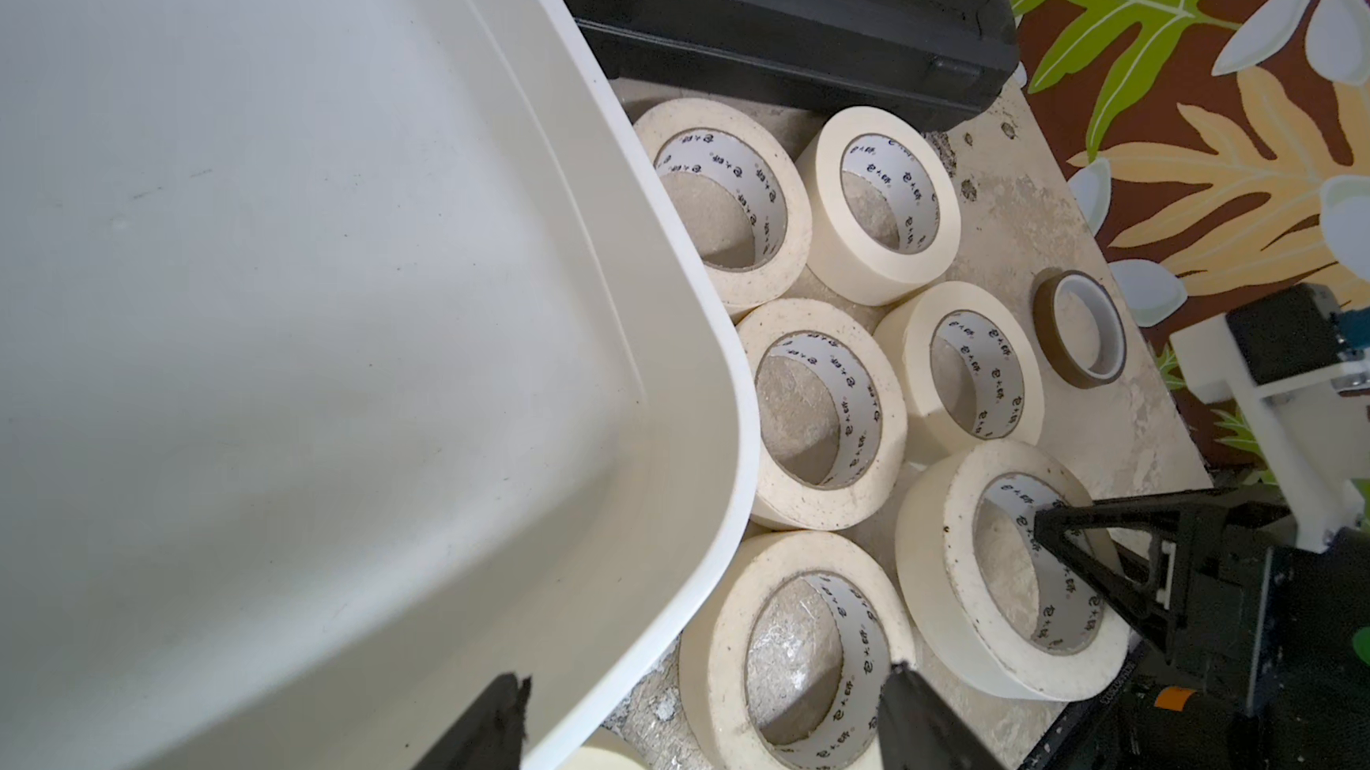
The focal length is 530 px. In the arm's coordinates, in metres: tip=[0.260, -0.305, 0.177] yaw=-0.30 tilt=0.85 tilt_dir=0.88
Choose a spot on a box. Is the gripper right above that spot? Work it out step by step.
Box: at (289, 266)
Spot straight below the gripper: (614, 653)
Gap right in the picture ≈ -0.128 m
Gap up in the picture ≈ 0.140 m
Picture right, in the arm's axes = (cos(yaw), sin(yaw)) = (cos(-0.30), sin(-0.30)) = (0.955, -0.296)
Picture up, in the arm's axes = (-sin(yaw), cos(yaw)) = (0.296, 0.955)
Move = gap right · picture right + gap up · picture up = -0.128 · (0.955, -0.296) + 0.140 · (0.296, 0.955) = (-0.081, 0.172) m
New position = tip + move = (0.260, -0.305) + (-0.081, 0.172) = (0.179, -0.133) m
Length of the move = √((-0.081)² + 0.172²) = 0.190 m
Lined up (within 0.02 m)? 0.190 ≥ 0.02, so no
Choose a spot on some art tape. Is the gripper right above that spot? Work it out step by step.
Art tape: at (815, 509)
Spot straight below the gripper: (614, 653)
Gap right in the picture ≈ 0.111 m
Gap up in the picture ≈ 0.050 m
Picture right, in the arm's axes = (cos(yaw), sin(yaw)) = (cos(-0.30), sin(-0.30)) = (0.955, -0.296)
Picture up, in the arm's axes = (-sin(yaw), cos(yaw)) = (0.296, 0.955)
Move = gap right · picture right + gap up · picture up = 0.111 · (0.955, -0.296) + 0.050 · (0.296, 0.955) = (0.121, 0.015) m
New position = tip + move = (0.260, -0.305) + (0.121, 0.015) = (0.381, -0.290) m
Length of the move = √(0.121² + 0.015²) = 0.122 m
Lined up (within 0.02 m)? 0.122 ≥ 0.02, so no
